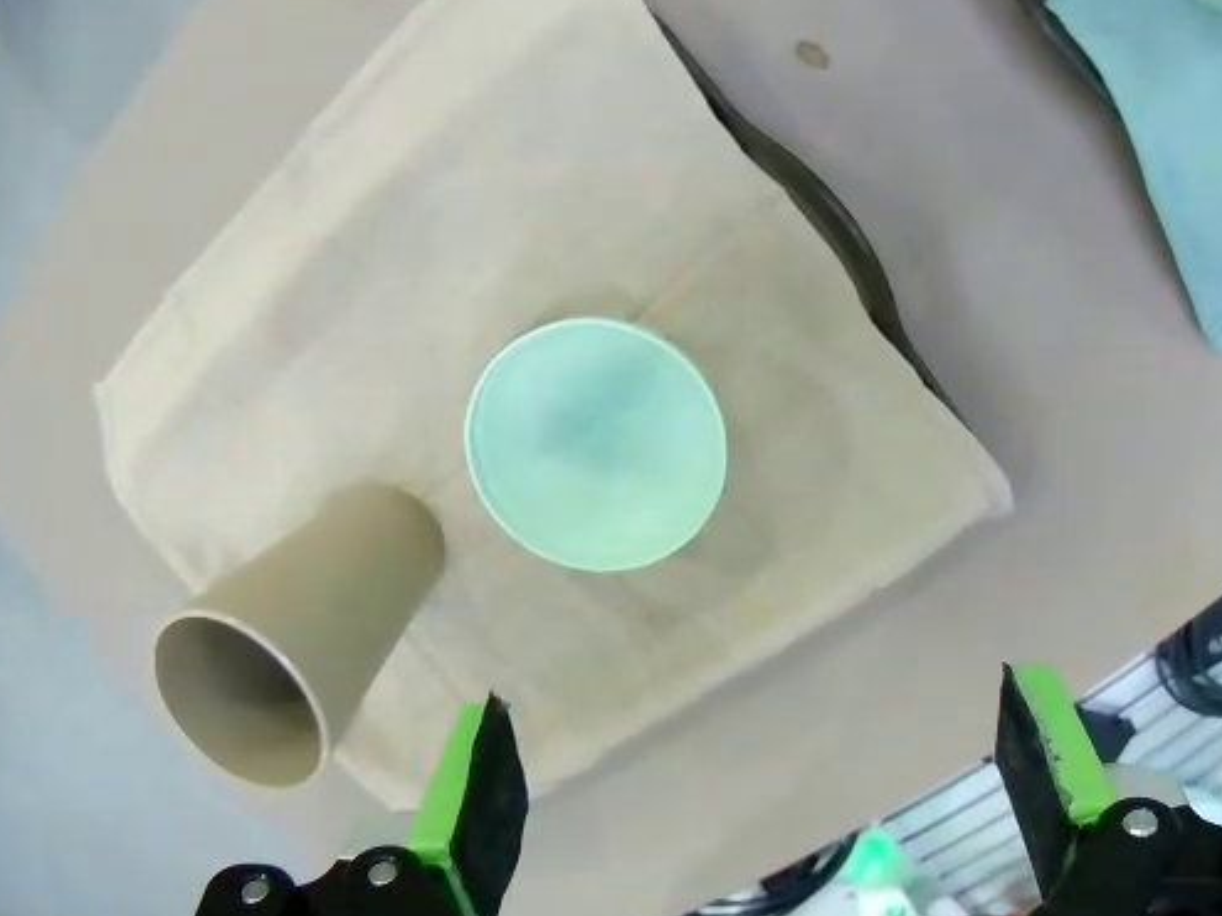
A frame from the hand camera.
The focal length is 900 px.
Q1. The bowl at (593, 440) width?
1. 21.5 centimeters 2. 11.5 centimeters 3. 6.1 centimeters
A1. 2

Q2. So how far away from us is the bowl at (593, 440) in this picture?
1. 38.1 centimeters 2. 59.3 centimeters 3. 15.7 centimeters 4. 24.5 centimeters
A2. 1

